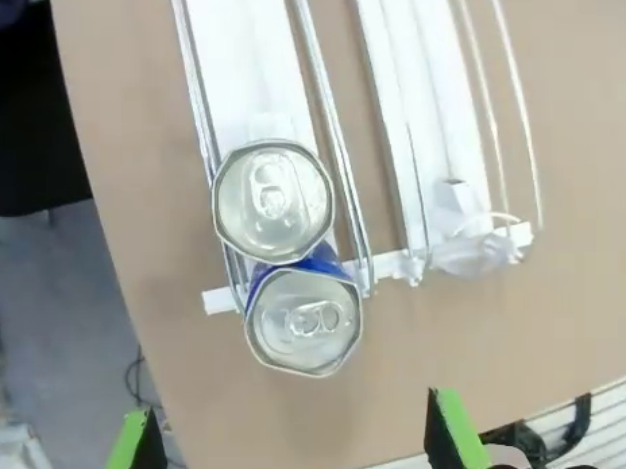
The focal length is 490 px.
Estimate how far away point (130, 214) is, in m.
0.336
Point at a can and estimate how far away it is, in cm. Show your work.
Pixel: (274, 212)
Edge pixels: (273, 140), (273, 264)
Size in the image = 264 - 140 = 124 px
Physical size ≈ 5.0 cm
Distance from the camera = focal length * physical size / size in the image = 490 * 5.0 / 124 = 19.8 cm
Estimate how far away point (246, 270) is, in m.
0.342
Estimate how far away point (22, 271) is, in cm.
127.0
